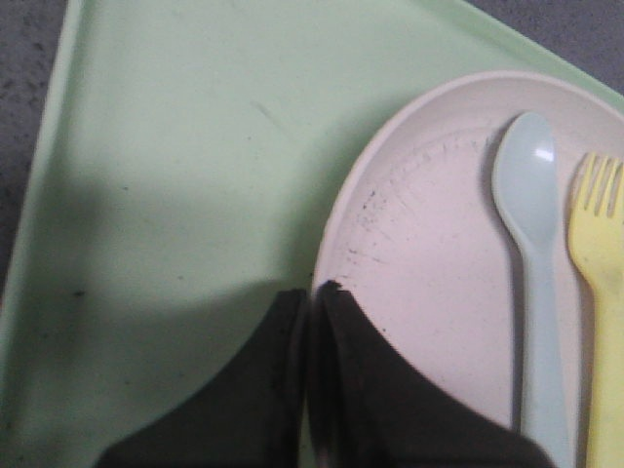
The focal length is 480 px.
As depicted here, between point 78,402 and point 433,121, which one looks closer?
point 78,402

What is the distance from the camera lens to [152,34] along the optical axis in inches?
5.53

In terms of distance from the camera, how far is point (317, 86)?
17.1 centimetres

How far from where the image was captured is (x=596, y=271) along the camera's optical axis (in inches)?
8.34

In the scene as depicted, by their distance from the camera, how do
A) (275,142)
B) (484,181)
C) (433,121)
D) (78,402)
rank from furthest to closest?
(484,181) → (433,121) → (275,142) → (78,402)

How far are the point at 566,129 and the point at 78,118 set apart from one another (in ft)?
0.64

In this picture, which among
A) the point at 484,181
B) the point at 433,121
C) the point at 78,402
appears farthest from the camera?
the point at 484,181

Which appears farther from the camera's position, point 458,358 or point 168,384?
point 458,358

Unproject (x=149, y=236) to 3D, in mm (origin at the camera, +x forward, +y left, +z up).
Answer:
(123, 42, -6)

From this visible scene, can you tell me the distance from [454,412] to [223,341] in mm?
72

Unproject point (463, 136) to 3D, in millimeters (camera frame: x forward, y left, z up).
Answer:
(193, -61, 31)

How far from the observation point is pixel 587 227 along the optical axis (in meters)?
0.22

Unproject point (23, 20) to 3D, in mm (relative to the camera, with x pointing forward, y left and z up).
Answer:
(123, 74, 49)

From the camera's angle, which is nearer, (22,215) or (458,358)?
(22,215)

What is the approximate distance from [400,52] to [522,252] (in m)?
0.10

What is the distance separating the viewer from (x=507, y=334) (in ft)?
0.61

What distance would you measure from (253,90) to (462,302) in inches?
4.21

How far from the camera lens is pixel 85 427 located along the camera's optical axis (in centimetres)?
10.3

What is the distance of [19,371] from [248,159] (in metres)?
0.08

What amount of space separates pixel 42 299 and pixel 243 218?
0.06 meters

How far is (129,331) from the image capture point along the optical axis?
0.11 meters

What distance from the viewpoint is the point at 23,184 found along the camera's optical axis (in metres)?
0.11

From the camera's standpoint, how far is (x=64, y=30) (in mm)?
117
